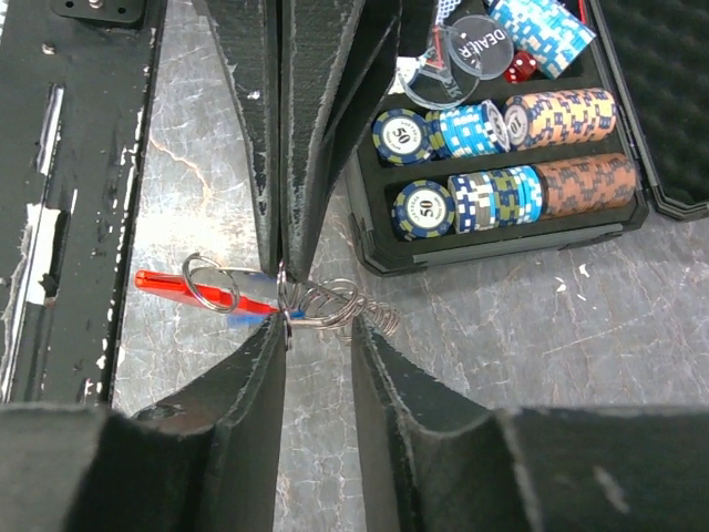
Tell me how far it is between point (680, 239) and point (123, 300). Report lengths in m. 0.445 metres
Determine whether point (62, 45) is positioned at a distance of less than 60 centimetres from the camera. yes
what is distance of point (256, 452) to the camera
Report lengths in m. 0.078 metres or so.
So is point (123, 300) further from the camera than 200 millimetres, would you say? yes
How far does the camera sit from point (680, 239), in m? Estimated at 0.413 metres.
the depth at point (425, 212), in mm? 325 millimetres from the camera.
